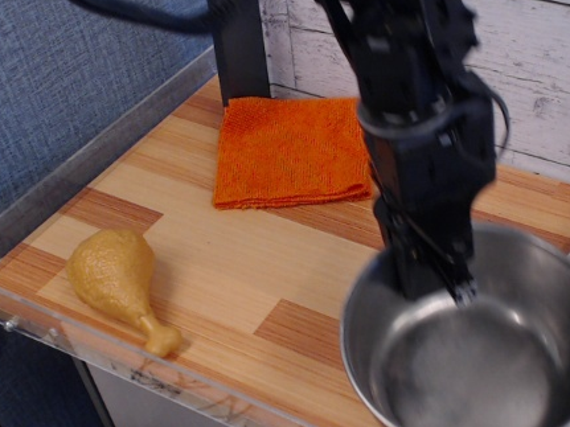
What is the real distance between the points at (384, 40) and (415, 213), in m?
0.080
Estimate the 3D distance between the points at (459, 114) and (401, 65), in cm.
3.9
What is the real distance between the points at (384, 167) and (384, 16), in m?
0.068
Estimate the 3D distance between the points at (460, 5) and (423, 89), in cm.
3.4
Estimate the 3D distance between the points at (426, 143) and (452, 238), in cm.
4.1
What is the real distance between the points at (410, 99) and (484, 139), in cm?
4.6
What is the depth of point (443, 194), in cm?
35.6
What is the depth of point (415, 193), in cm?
35.0
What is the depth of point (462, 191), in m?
0.356
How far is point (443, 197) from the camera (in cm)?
35.5
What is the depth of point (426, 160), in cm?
34.0
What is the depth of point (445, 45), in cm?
30.4
